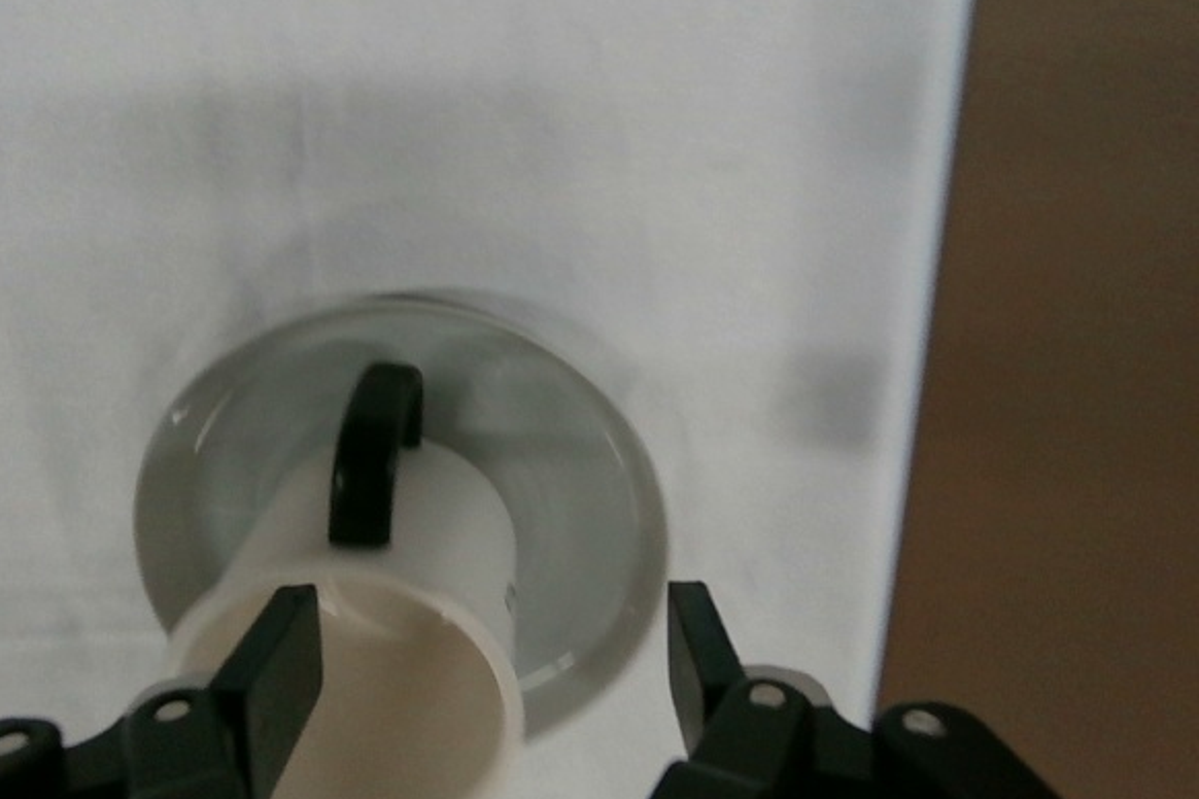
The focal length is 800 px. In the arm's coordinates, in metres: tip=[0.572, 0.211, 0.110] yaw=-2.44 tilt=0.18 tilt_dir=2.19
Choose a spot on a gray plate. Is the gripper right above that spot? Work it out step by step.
Gray plate: pixel (579, 466)
Where the gripper would land: (513, 411)
Gap right in the picture ~ 0.022 m
Gap up in the picture ~ -0.021 m
Picture right, in the arm's axes = (cos(yaw), sin(yaw)) = (cos(-2.44), sin(-2.44)) = (-0.764, -0.645)
Picture up, in the arm's axes = (-sin(yaw), cos(yaw)) = (0.645, -0.764)
Move = gap right * picture right + gap up * picture up = 0.022 * (-0.764, -0.645) + (-0.021) * (0.645, -0.764) = (-0.030, 0.002) m
Target = tip + move = (0.572, 0.211) + (-0.030, 0.002) = (0.542, 0.213) m
Distance to move = sqrt((-0.030)**2 + 0.002**2) = 0.030 m
Lined up (within 0.02 m)? 0.030 >= 0.02, so no
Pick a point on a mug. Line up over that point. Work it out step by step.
Mug: pixel (439, 534)
Where the gripper would land: (513, 411)
Gap right in the picture ~ -0.020 m
Gap up in the picture ~ -0.021 m
Picture right, in the arm's axes = (cos(yaw), sin(yaw)) = (cos(-2.44), sin(-2.44)) = (-0.764, -0.645)
Picture up, in the arm's axes = (-sin(yaw), cos(yaw)) = (0.645, -0.764)
Move = gap right * picture right + gap up * picture up = -0.020 * (-0.764, -0.645) + (-0.021) * (0.645, -0.764) = (0.002, 0.029) m
Target = tip + move = (0.572, 0.211) + (0.002, 0.029) = (0.574, 0.240) m
Distance to move = sqrt(0.002**2 + 0.029**2) = 0.029 m
Lined up to begin with (within 0.02 m)? 0.029 >= 0.02, so no
